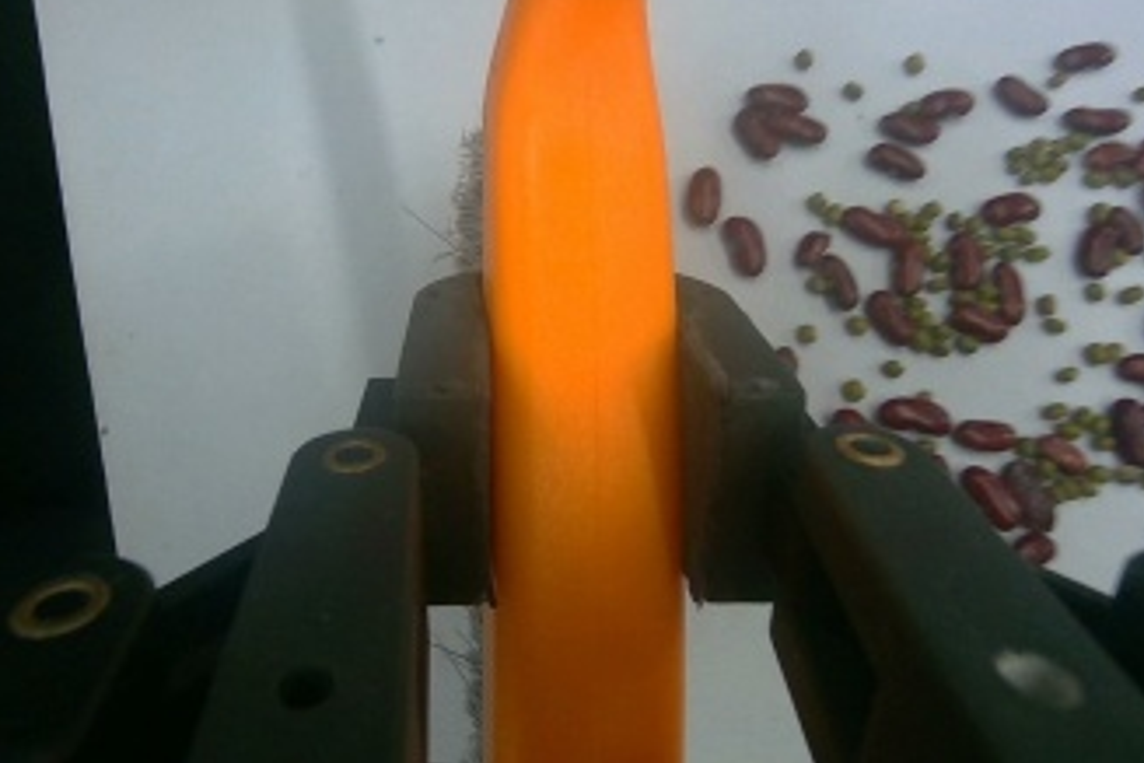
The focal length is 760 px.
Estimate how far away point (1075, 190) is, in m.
0.204
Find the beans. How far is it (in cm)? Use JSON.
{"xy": [1016, 288], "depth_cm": 19.2}
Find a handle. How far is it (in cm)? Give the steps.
Pixel: (582, 362)
Edge pixels: (492, 348), (677, 345)
Size in the image = √((677 − 492)² + (348 − 345)²) = 185 px
True size ≈ 2.2 cm
Distance from the camera = focal length × true size / size in the image = 760 × 2.2 / 185 = 9.0 cm
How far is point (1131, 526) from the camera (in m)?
0.181
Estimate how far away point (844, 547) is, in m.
0.064
